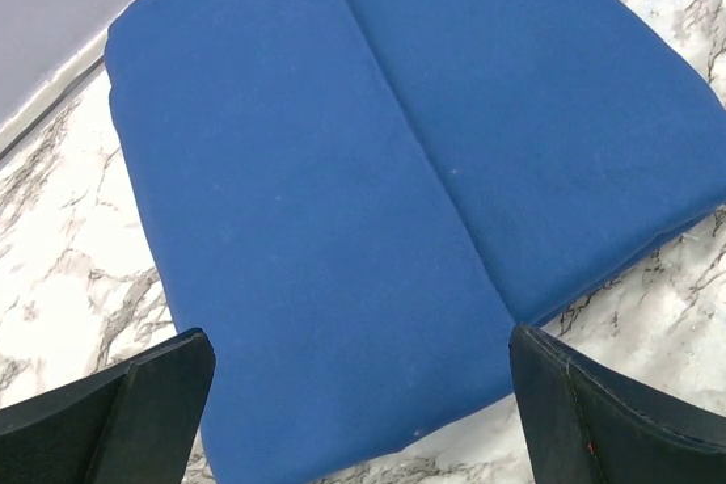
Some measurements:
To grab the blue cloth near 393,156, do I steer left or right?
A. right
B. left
A.
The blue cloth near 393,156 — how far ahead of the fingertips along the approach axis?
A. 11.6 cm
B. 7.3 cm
A.
